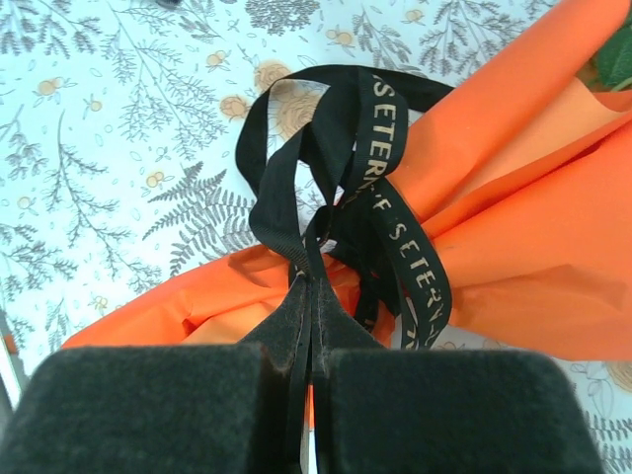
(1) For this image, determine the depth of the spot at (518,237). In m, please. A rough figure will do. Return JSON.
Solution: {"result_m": 0.20}
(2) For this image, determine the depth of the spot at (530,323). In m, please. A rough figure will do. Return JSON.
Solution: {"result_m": 0.21}
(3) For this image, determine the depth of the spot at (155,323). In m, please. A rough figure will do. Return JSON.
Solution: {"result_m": 0.21}
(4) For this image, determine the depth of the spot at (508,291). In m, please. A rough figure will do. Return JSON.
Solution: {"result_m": 0.20}
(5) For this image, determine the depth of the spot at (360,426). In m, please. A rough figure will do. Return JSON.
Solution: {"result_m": 0.03}
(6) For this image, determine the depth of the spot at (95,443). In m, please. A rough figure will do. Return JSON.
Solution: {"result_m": 0.03}
